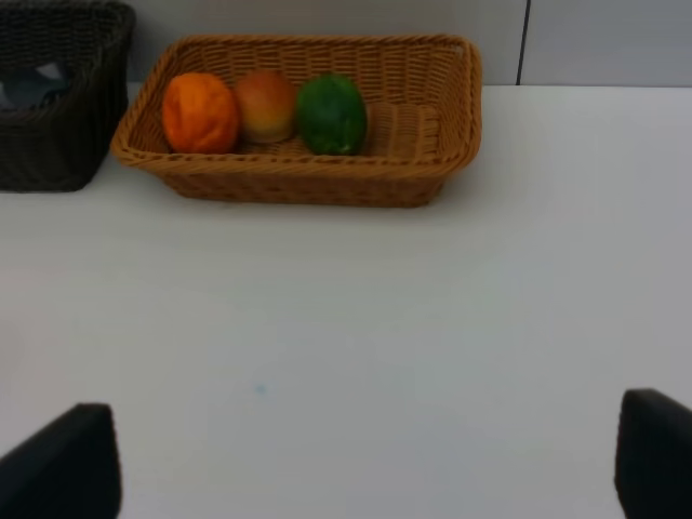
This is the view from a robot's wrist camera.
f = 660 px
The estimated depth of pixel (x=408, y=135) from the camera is 60.9 cm.
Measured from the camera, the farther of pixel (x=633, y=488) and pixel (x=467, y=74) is pixel (x=467, y=74).
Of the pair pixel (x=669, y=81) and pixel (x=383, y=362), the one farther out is pixel (x=669, y=81).
